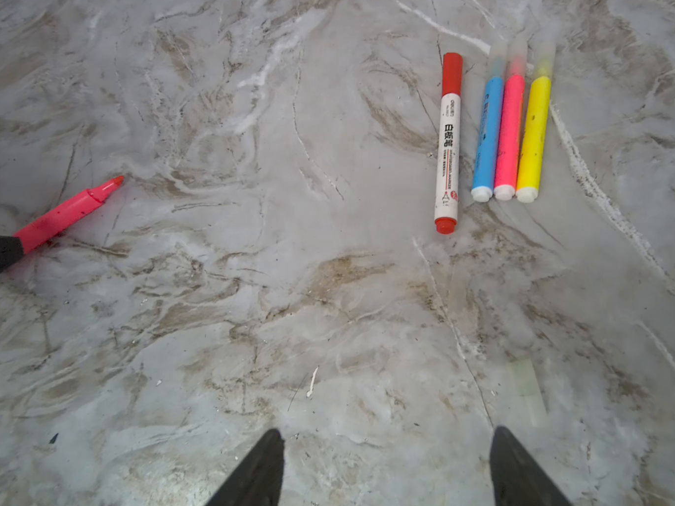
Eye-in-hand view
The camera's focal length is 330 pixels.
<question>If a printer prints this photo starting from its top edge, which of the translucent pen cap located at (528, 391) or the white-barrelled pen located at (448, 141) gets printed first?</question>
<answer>the white-barrelled pen</answer>
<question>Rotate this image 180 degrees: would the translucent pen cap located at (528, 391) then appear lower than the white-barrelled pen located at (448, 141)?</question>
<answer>no</answer>
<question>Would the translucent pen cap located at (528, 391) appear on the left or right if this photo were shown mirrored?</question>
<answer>left</answer>
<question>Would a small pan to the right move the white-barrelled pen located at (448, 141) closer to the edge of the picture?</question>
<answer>no</answer>
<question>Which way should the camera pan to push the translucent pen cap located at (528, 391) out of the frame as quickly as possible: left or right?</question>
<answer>left</answer>
